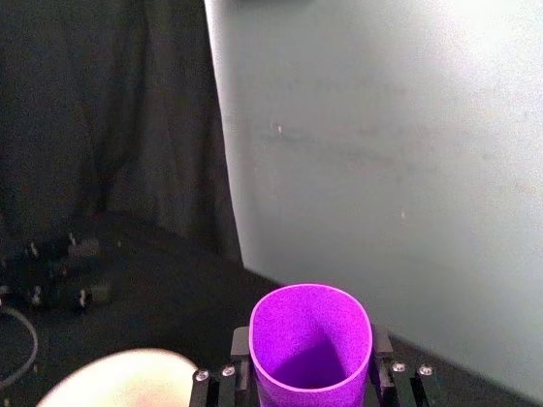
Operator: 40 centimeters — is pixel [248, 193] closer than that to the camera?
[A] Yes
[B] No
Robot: B
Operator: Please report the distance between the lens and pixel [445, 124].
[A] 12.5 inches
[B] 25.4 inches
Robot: B
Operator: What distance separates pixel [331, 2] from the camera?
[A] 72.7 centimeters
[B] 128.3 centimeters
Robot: A
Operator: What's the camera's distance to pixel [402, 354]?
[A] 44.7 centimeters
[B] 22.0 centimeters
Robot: A
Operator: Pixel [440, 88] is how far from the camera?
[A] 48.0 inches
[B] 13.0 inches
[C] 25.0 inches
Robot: C
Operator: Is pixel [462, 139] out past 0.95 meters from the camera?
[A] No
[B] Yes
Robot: A
